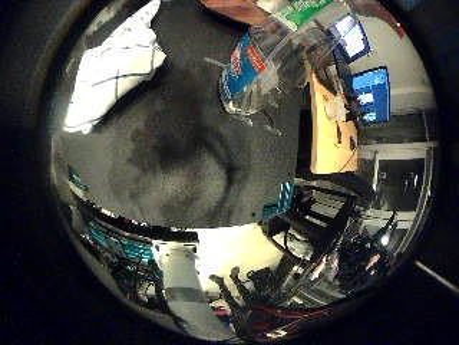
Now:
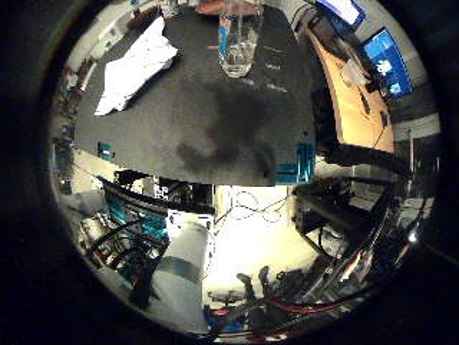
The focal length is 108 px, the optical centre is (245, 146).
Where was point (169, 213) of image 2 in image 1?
[154, 242]
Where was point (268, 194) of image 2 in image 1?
hidden
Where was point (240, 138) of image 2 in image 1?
[234, 185]
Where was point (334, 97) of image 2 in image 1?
[315, 130]
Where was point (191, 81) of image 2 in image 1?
[179, 108]
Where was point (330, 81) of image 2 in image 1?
[315, 114]
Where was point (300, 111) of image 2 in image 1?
[288, 154]
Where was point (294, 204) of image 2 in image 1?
hidden
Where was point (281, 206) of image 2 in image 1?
hidden
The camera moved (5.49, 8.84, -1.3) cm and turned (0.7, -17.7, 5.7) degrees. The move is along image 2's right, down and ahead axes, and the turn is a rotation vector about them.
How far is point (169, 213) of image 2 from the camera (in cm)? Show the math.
Same point in image 1: (154, 242)
Lens distortion: too large to triangulate
Depth ≈ 22.3 cm
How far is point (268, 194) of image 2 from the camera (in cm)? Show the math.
Same point in image 1: hidden, so can't triangulate
Depth ≈ 106.5 cm
